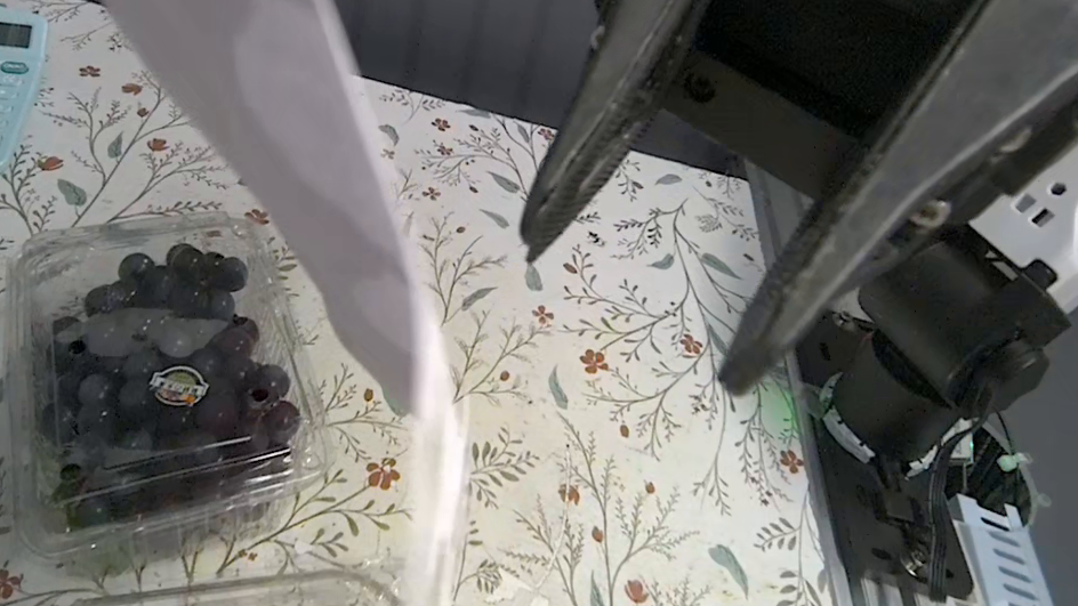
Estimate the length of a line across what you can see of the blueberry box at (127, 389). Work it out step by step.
True size ≈ 12.8 cm
Endpoints: (9, 405), (297, 368)
Size in pixels = sqrt((297 - 9)^2 + (405 - 368)^2) = 290 px
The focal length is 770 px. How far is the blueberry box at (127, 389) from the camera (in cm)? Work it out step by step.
Depth = focal length * true size / size in pixels = 770 * 12.8 / 290 = 34.0 cm
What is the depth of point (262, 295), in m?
0.412
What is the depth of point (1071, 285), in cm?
37.3
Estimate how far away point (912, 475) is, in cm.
46.6
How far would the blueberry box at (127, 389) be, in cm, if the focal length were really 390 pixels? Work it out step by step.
Depth = focal length * true size / size in pixels = 390 * 12.8 / 290 = 17.2 cm
